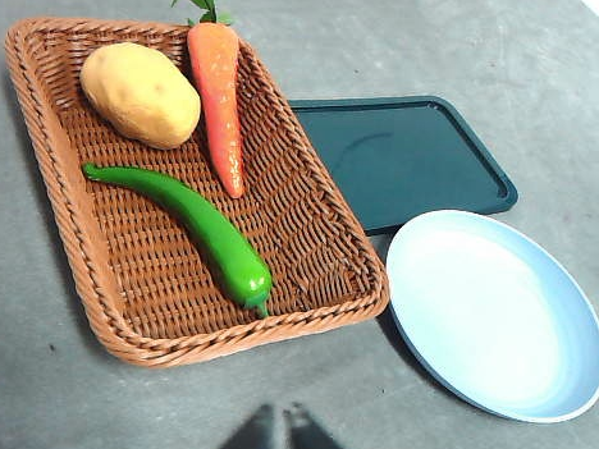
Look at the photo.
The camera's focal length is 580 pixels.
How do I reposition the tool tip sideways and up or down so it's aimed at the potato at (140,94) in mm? To face the potato at (140,94) head-on, the hand should translate 100 mm left and 68 mm up.
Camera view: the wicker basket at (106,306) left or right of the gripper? With respect to the fingers, the wicker basket at (106,306) is located on the left.
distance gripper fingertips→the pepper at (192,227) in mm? The gap from the gripper tips to the pepper at (192,227) is around 286 mm.
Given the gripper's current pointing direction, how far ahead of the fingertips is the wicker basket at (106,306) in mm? Projected onto the approach axis, the distance from the fingertips to the wicker basket at (106,306) comes to 177 mm.
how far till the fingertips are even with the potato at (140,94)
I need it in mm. To be level with the potato at (140,94), the gripper must still advance 324 mm.
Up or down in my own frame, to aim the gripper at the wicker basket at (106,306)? In the gripper frame, the vertical direction toward the wicker basket at (106,306) is down.
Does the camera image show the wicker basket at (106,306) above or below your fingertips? The wicker basket at (106,306) appears above the fingertips in the camera image.
